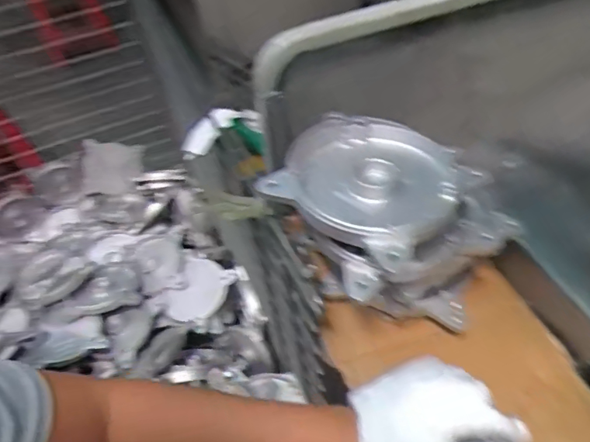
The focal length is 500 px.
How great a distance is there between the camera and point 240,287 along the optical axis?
3.373 feet

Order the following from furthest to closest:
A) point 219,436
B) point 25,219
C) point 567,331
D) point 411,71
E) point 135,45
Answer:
point 25,219, point 135,45, point 411,71, point 567,331, point 219,436

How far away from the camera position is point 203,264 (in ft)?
3.38

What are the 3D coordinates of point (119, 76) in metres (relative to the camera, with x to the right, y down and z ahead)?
(-0.426, -0.353, 1.210)

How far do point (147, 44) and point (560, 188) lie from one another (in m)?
0.97

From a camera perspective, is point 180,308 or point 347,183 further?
point 180,308

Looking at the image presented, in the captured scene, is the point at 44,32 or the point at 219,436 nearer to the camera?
the point at 219,436

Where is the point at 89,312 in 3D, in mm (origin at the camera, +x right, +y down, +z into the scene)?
(-390, 175, 943)

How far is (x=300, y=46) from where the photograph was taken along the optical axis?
0.47m

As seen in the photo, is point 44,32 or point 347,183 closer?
point 347,183

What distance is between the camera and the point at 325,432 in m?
0.40

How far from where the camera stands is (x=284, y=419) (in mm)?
404

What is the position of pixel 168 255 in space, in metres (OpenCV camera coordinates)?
(-0.271, 0.074, 1.069)

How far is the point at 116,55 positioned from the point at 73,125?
20.7 cm

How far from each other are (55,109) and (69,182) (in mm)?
198

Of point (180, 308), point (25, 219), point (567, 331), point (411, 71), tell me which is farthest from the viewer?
point (25, 219)

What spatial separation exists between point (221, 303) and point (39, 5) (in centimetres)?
72.3

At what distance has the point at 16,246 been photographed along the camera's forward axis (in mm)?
1304

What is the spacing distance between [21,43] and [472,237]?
106.2 cm

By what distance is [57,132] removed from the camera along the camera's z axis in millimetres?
1231

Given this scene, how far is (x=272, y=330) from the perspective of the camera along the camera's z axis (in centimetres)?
100.7

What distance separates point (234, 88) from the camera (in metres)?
1.54

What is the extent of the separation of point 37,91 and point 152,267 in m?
0.51
